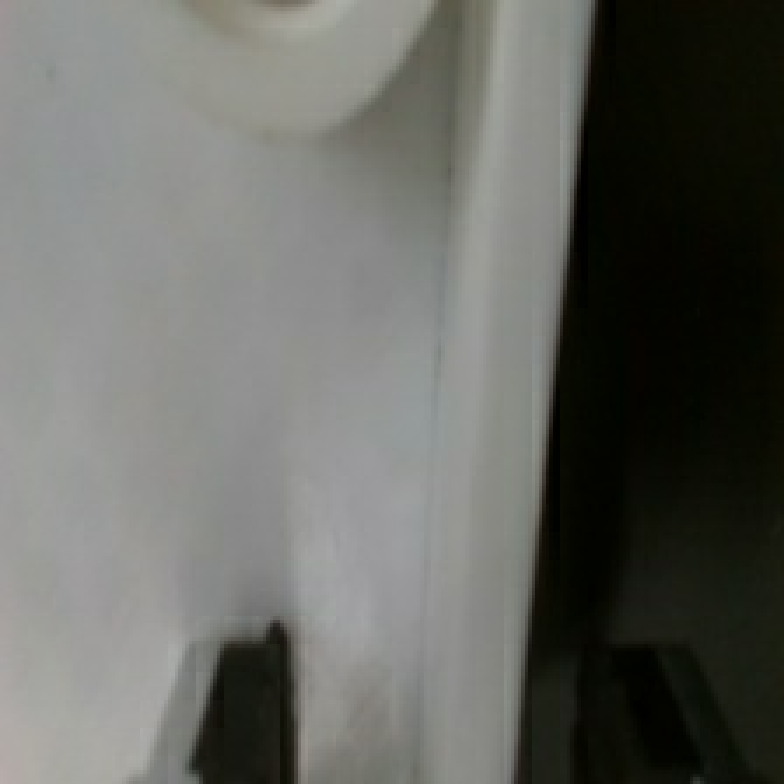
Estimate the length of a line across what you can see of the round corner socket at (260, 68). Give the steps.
Actual span ≈ 1.8 cm
Endpoints: (173, 68), (397, 68)
Span in the image = 397 - 173 = 224 px
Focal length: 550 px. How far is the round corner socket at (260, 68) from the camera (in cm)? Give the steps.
Depth = focal length × actual span / span in the image = 550 × 1.8 / 224 = 4.4 cm
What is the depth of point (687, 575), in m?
0.088
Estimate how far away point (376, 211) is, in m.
0.070
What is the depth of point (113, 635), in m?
0.080
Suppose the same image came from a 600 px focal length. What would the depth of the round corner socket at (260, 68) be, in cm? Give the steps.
Depth = focal length × actual span / span in the image = 600 × 1.8 / 224 = 4.8 cm
